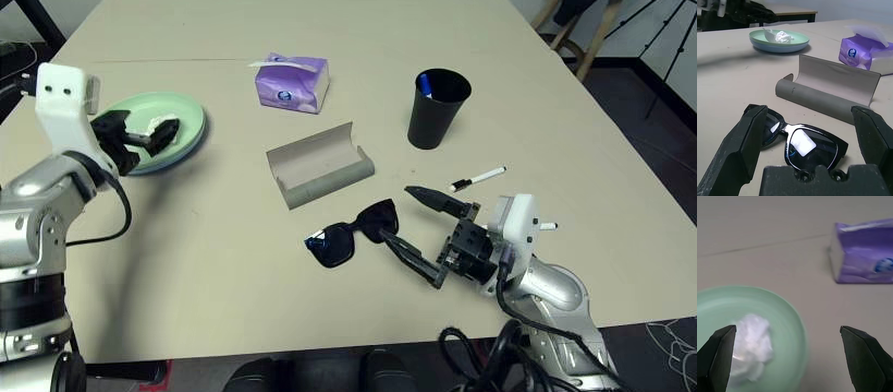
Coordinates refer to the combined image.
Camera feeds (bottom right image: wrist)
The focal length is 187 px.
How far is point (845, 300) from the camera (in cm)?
26.7
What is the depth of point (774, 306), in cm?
23.6
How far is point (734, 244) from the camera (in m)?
0.40
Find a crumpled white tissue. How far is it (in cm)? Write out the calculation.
Location: (754, 345)
Opposite edges: (749, 380), (757, 315)
Apparent size = √((757 - 749)² + (380 - 315)²) = 65 px
Physical size ≈ 6.6 cm
Distance = focal length × physical size / apparent size = 187 × 6.6 / 65 = 19.0 cm
